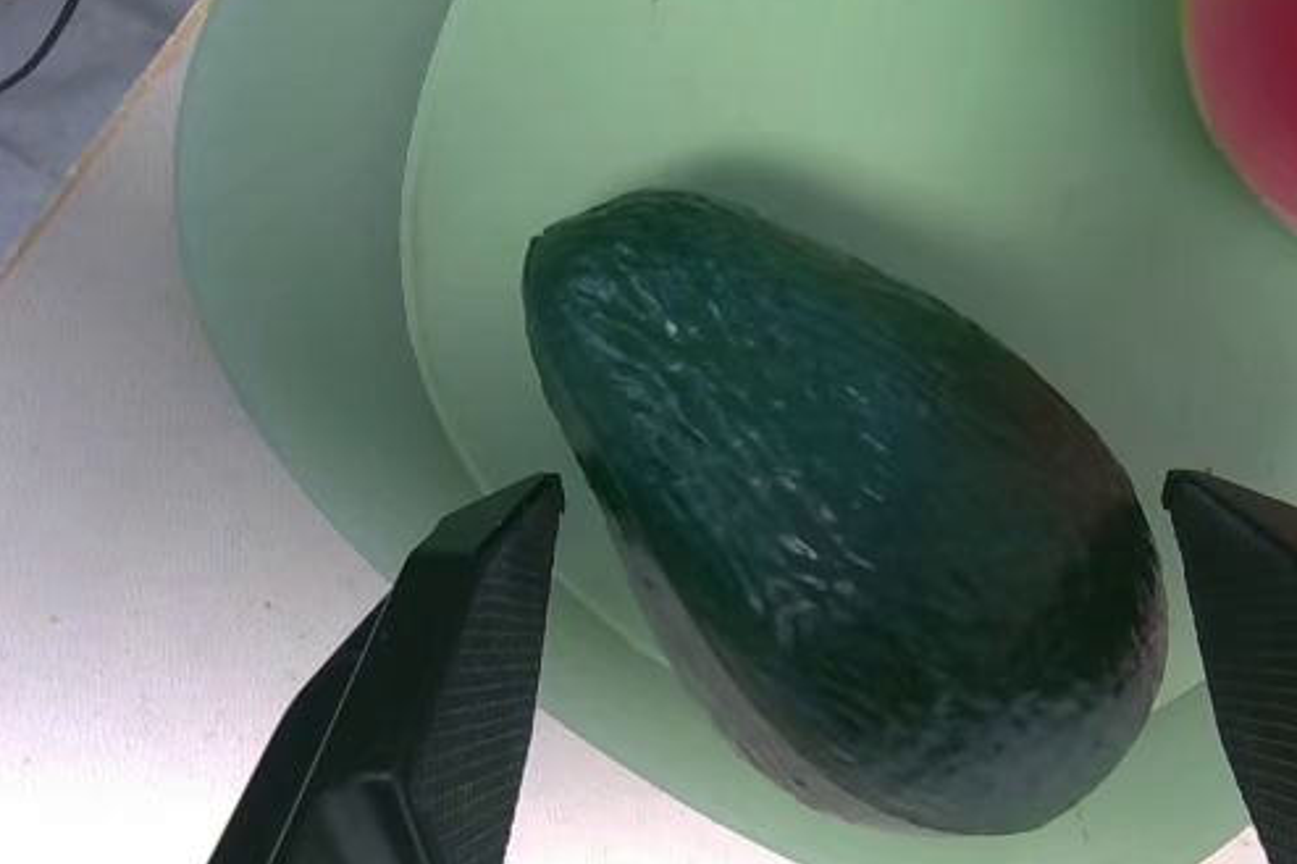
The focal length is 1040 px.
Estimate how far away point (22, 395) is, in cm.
14.4
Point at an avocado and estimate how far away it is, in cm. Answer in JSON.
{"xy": [836, 589], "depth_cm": 10.3}
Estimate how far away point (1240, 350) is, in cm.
16.4
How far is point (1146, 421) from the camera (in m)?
0.164
